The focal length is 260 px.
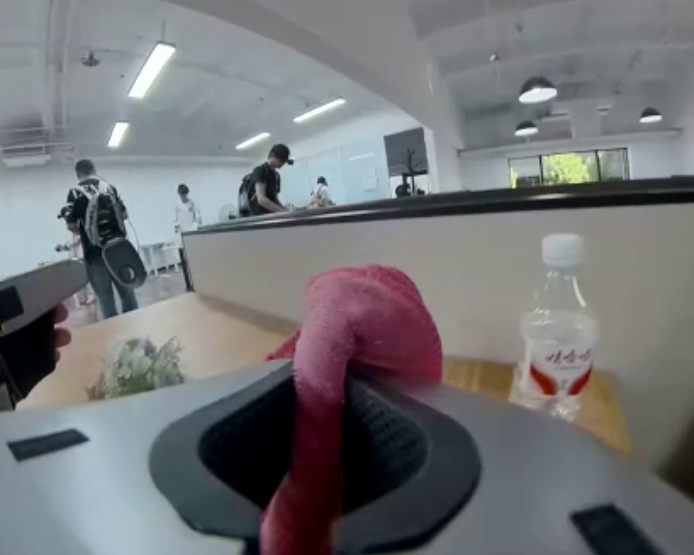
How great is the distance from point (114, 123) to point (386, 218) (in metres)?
6.125

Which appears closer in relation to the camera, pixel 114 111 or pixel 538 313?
pixel 538 313

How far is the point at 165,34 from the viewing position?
186.1 cm

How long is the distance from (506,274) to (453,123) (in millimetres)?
5561

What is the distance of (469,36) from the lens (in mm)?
2685

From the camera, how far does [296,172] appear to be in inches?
227.69

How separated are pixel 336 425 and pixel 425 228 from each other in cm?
33.9

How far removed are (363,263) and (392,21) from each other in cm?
340.1

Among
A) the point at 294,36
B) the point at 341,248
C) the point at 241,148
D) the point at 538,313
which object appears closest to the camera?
the point at 538,313

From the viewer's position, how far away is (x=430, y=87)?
128.28 inches

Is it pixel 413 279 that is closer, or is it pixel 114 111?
pixel 413 279

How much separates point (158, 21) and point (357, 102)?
3966 millimetres

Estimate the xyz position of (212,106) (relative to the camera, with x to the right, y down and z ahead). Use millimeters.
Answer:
(-2747, -3471, 4127)

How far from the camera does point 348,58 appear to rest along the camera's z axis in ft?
5.071

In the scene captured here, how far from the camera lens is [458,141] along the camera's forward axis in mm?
5053

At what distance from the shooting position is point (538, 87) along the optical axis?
7.216 ft

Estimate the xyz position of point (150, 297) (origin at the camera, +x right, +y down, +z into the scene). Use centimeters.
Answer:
(-319.8, 43.3, 356.8)

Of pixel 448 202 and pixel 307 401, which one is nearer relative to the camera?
pixel 307 401

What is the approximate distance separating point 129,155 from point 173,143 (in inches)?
45.37

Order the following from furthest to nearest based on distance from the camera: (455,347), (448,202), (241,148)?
(241,148) > (455,347) > (448,202)

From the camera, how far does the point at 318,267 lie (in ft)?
1.729

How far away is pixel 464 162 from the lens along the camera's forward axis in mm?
5313

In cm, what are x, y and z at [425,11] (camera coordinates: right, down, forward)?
(114.0, -345.1, 227.2)
